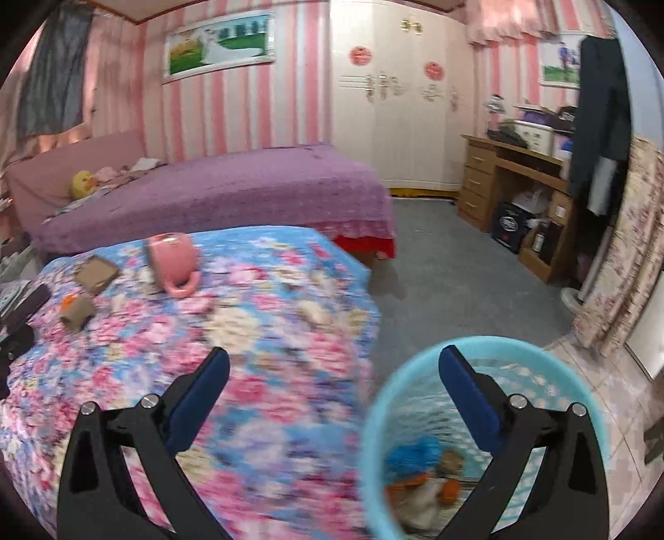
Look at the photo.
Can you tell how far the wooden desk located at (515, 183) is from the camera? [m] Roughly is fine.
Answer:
Around 1.52 m.
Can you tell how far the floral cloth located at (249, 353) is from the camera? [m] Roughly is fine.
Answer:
Around 0.22 m.
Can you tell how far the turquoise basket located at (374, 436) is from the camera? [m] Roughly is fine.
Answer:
Around 0.15 m.
